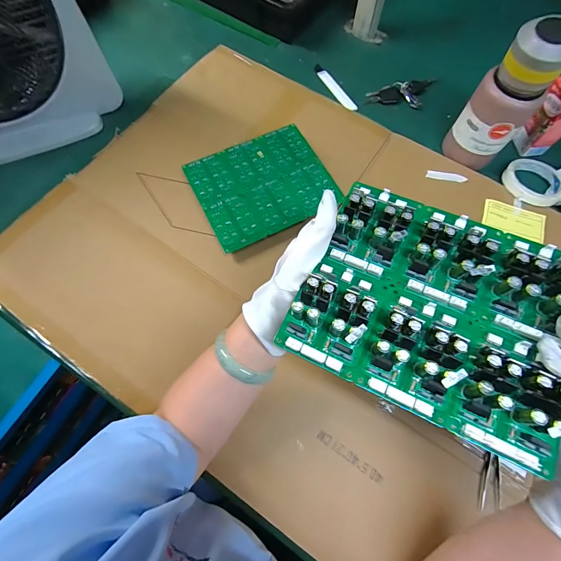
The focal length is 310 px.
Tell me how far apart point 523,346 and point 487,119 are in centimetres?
39.2

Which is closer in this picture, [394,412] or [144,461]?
[144,461]

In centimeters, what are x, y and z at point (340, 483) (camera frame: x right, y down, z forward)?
(7.4, 24.7, 38.1)

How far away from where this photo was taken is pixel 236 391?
1.037 feet

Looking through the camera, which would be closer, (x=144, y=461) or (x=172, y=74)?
(x=144, y=461)

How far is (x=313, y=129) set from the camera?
585mm

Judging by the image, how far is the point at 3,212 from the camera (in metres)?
0.508

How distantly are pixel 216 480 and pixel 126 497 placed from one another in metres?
0.164

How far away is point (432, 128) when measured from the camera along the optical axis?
22.66 inches

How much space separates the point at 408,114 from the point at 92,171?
57.5cm

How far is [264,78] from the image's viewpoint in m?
0.597

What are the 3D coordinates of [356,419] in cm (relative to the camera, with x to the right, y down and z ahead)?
(9.8, 17.8, 40.2)

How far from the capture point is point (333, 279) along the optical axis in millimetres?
272

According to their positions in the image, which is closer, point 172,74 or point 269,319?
point 269,319

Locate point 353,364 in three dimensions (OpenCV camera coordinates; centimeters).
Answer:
(5.7, 6.5, 24.6)

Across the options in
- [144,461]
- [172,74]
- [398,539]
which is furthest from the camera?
[172,74]

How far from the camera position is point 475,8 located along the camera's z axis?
2.213ft

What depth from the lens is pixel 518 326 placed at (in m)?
0.240

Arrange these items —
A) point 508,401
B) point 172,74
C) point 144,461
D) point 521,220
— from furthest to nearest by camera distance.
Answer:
1. point 172,74
2. point 521,220
3. point 144,461
4. point 508,401

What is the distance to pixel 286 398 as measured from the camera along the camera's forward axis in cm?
40.3

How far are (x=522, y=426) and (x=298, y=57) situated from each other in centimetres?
71.9

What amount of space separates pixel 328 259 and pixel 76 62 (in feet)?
1.732

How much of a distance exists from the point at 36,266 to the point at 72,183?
5.78 inches
